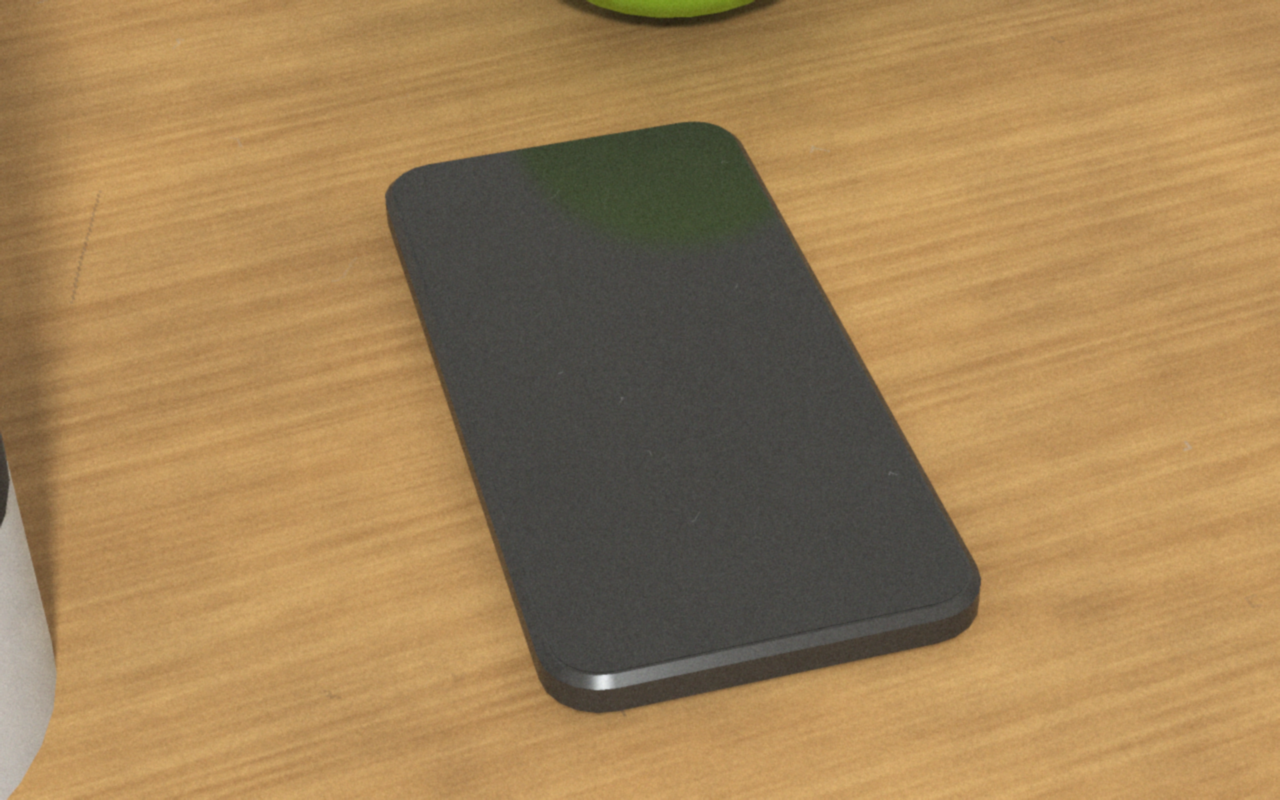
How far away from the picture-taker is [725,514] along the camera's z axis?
396 millimetres

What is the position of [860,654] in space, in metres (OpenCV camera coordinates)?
(0.034, 0.039, 0.378)

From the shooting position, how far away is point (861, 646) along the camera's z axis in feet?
1.236

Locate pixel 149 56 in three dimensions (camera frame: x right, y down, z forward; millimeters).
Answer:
(-106, -74, 528)

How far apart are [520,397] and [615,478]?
0.090ft

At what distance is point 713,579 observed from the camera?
384 millimetres

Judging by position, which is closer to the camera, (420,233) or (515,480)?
(515,480)

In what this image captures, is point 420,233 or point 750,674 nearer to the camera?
point 750,674

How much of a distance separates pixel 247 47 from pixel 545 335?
0.135 meters

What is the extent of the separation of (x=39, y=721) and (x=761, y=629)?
0.110m

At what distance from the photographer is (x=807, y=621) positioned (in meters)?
0.376

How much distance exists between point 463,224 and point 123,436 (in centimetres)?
7.7

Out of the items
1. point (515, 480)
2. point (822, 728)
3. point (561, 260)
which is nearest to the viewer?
point (822, 728)

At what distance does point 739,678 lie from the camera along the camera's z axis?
14.72 inches

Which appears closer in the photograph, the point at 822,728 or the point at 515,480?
the point at 822,728

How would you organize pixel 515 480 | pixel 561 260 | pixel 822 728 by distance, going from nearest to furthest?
pixel 822 728
pixel 515 480
pixel 561 260

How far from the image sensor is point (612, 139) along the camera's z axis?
0.483m

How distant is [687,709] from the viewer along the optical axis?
0.373m

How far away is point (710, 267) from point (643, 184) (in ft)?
0.099

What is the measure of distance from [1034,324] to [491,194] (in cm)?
10.6

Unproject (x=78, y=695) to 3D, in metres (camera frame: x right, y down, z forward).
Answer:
(-0.087, 0.046, 0.379)

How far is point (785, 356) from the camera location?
0.427 meters

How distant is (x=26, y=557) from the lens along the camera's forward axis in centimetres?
36.6
